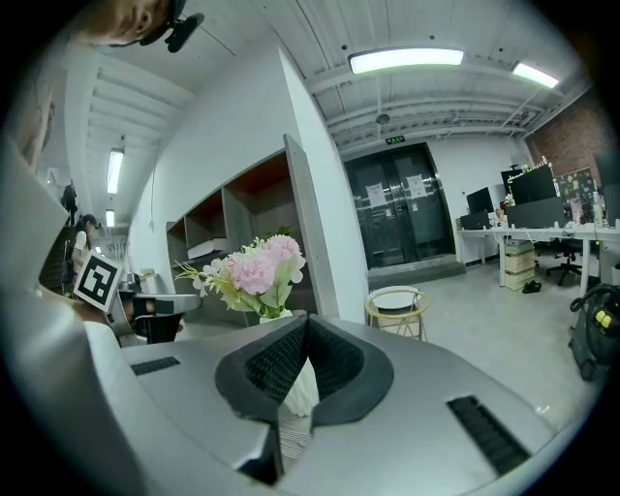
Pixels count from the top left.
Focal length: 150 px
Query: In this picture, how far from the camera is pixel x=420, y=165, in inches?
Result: Around 94.4 in.
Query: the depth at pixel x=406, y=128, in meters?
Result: It's about 2.111 m away.
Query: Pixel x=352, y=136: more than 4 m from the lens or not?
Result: No.
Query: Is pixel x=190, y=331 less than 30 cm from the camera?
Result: No.
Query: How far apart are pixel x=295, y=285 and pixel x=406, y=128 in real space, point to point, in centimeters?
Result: Just about 352.0 cm.
